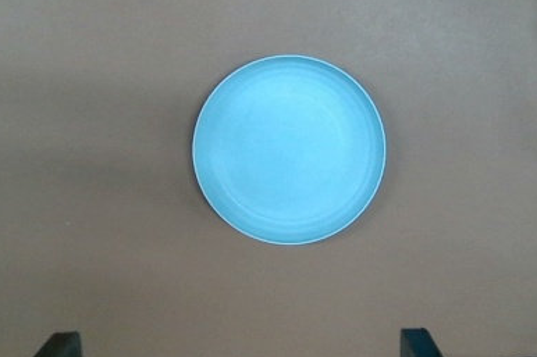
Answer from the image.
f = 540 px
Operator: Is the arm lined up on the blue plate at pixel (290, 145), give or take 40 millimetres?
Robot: Yes.
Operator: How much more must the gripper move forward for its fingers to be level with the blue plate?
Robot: 412 millimetres ahead.
